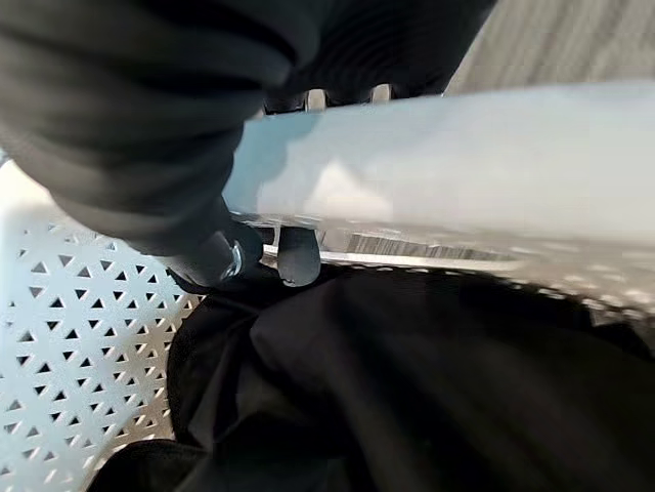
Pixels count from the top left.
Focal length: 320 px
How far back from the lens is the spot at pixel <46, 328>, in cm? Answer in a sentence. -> The spot at pixel <46, 328> has a depth from the camera of 16.2 cm.
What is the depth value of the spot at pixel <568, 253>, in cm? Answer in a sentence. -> Along the camera's viewing axis, the spot at pixel <568, 253> is 7.4 cm out.
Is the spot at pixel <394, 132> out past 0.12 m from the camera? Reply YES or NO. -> NO.
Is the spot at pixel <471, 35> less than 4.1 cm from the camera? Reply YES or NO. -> NO.
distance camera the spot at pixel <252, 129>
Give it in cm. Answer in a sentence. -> In camera coordinates, the spot at pixel <252, 129> has a depth of 8.6 cm.
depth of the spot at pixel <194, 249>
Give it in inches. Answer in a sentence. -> Relative to the camera, the spot at pixel <194, 249> sits at a depth of 3.3 in.
